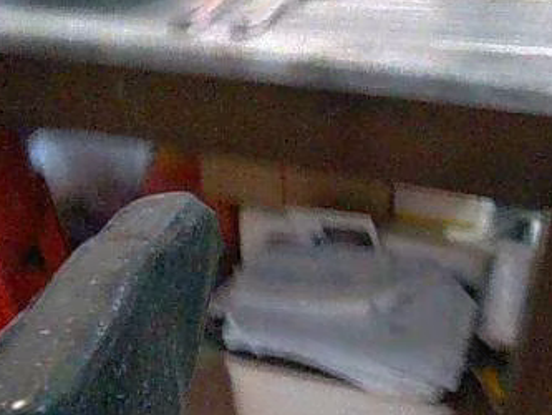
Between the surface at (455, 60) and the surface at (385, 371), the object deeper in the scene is the surface at (385, 371).
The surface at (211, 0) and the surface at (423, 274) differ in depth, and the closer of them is the surface at (211, 0).
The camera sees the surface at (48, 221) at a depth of 95 centimeters.
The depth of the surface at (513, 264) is 93 centimeters.
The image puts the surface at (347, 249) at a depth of 101 centimeters.
